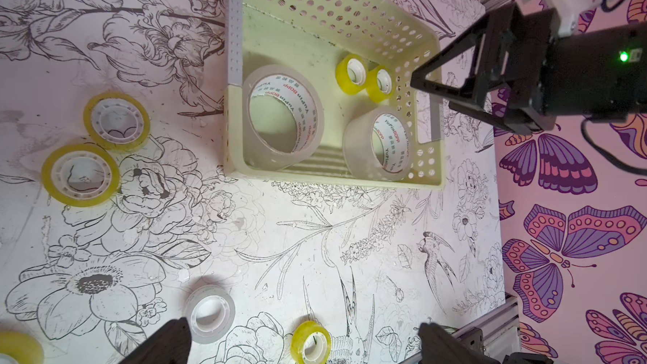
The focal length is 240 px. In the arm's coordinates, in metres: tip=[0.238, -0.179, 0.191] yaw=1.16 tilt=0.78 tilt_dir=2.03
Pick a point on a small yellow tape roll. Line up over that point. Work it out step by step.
Small yellow tape roll: pixel (312, 360)
Going straight down, the gripper lands at: (207, 266)
Offset right in the picture ≈ 0.121 m
Offset up in the picture ≈ -0.113 m
Picture right, in the arm's axes = (cos(yaw), sin(yaw)) = (cos(1.16), sin(1.16)) = (0.399, 0.917)
Picture up, in the arm's axes = (-sin(yaw), cos(yaw)) = (-0.917, 0.399)
Move = offset right × picture right + offset up × picture up = 0.121 × (0.399, 0.917) + (-0.113) × (-0.917, 0.399) = (0.152, 0.066) m
Goal = tip + move = (0.238, -0.179) + (0.152, 0.066) = (0.390, -0.113) m
Length of the move = √(0.152² + 0.066²) = 0.166 m
Already lined up (within 0.02 m)? 0.166 ≥ 0.02, so no
